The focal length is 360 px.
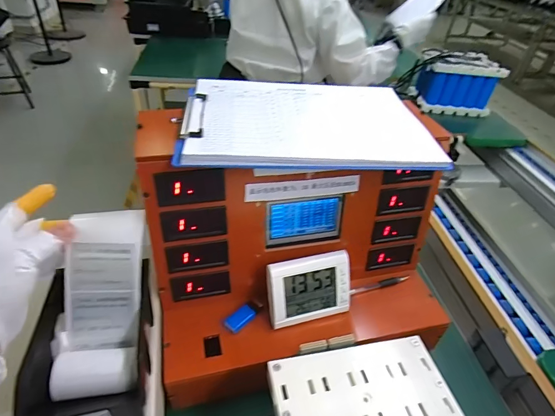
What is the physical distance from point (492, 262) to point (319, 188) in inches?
43.52

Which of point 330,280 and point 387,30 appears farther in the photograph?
point 387,30

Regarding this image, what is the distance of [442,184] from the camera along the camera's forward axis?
1181mm

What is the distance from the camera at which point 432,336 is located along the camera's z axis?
0.549 meters

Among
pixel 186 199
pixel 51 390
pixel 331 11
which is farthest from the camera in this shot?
pixel 331 11

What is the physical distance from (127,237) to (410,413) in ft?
1.087

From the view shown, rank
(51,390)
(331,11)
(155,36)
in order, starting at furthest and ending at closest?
(155,36)
(331,11)
(51,390)

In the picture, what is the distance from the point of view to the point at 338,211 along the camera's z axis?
50.2 centimetres

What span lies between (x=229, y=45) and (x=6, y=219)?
1.024 m

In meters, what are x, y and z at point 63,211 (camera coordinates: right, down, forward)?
(-1.100, 0.019, 1.863)

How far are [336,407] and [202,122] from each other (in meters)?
0.341

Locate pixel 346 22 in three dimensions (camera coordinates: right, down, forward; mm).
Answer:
(197, -533, 1040)

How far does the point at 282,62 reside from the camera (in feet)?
3.579

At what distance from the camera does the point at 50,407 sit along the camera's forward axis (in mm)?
339

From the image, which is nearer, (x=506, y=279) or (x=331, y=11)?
(x=331, y=11)

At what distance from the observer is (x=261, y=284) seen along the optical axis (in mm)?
509

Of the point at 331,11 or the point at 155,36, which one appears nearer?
the point at 331,11

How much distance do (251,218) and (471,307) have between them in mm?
462

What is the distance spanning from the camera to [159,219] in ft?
1.414

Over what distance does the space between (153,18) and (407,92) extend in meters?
1.309

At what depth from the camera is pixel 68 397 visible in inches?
13.58

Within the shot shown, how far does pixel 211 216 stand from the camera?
449mm

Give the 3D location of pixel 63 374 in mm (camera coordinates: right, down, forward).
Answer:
(-205, 159, 347)
